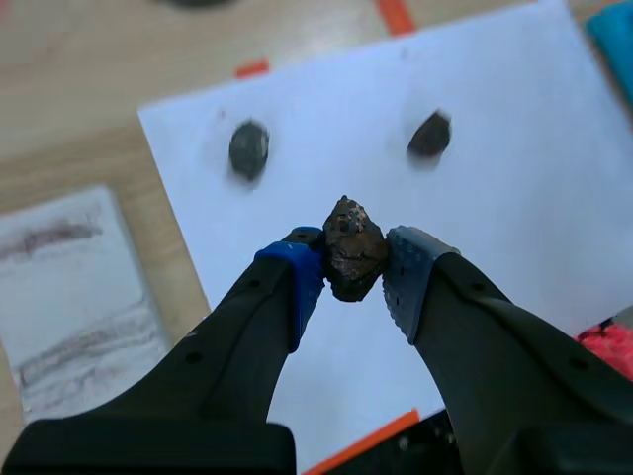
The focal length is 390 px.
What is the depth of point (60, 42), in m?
0.201
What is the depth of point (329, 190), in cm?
21.2
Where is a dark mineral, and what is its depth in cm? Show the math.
Pixel: (353, 248)
Edge pixels: (325, 249), (389, 247)
Size in pixels = √((389 − 325)² + (249 − 247)²) = 64 px
Physical size ≈ 2.3 cm
Distance from the camera = focal length × physical size ÷ size in pixels = 390 × 2.3 ÷ 64 = 14.0 cm
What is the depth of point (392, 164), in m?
0.222
